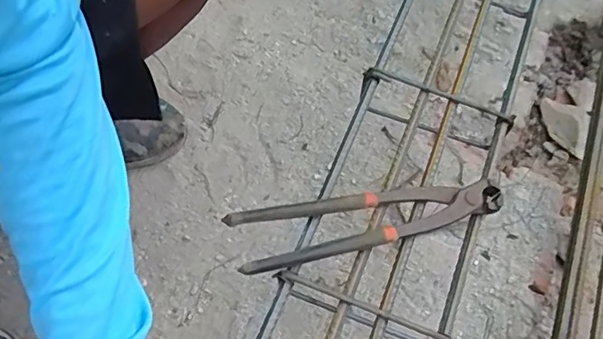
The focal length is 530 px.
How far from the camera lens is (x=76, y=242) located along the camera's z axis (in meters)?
0.32

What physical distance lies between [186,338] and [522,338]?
14.68 inches

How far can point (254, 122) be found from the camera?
671 mm

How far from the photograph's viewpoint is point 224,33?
0.73 metres

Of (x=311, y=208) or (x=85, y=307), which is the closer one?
(x=85, y=307)

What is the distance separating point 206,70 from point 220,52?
0.114 feet

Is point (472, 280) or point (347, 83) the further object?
point (347, 83)

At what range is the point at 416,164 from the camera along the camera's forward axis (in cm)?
66.1

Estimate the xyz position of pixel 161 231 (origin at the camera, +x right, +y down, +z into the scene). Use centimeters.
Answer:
(-15.9, 7.0, 59.8)

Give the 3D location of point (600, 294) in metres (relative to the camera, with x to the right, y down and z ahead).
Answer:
(0.412, 0.172, 0.726)

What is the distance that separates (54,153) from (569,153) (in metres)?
0.72

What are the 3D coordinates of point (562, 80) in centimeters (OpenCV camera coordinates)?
(41.6, -14.1, 84.2)

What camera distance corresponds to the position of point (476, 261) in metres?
0.63

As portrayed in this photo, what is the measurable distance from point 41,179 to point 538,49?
2.320 feet

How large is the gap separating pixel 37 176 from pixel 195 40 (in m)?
0.44

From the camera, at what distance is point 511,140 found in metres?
0.73

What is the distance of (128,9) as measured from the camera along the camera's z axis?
336mm

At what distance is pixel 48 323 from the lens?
32.6 cm

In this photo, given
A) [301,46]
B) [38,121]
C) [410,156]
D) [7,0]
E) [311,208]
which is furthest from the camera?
[301,46]

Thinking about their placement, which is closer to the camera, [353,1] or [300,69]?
[300,69]

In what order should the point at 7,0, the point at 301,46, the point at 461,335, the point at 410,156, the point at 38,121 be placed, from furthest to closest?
the point at 301,46 > the point at 410,156 > the point at 461,335 > the point at 38,121 > the point at 7,0

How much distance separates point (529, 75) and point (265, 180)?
0.43 meters

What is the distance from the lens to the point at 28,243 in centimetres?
32.4
